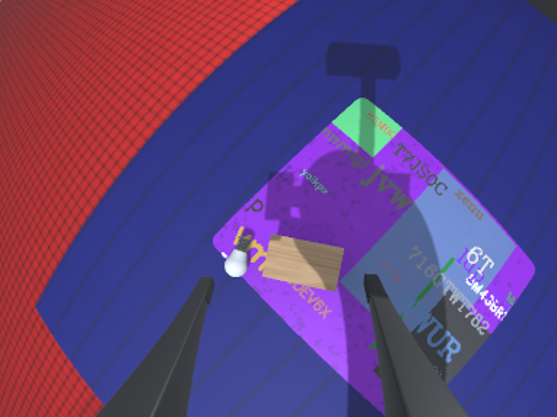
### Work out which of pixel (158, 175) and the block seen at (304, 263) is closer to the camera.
That would be the block seen at (304, 263).

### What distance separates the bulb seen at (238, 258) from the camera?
Estimated at 292 mm.

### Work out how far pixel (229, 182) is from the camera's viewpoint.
I'd estimate 331 mm.

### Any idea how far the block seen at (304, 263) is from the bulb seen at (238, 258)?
Somewhere around 66 mm.

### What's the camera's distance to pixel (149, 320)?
Roughly 312 mm from the viewpoint.

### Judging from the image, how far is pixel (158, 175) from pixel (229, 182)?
Around 91 mm, point to point.

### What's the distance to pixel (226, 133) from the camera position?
It's about 345 mm away.

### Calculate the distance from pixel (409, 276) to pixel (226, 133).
About 249 mm.

